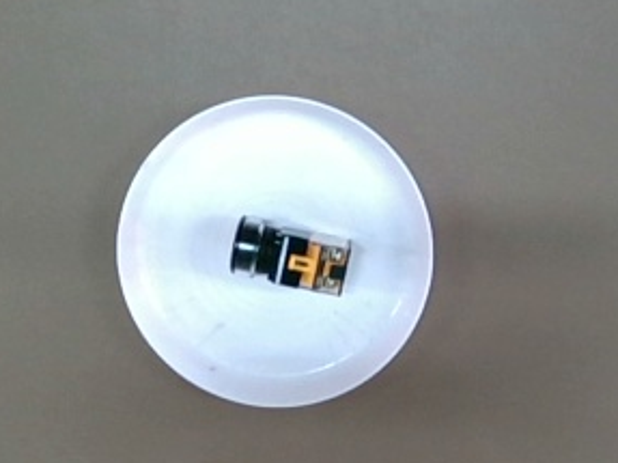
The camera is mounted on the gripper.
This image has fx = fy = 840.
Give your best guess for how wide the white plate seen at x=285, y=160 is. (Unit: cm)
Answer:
about 18.5 cm
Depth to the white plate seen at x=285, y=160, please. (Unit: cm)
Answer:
about 48.6 cm
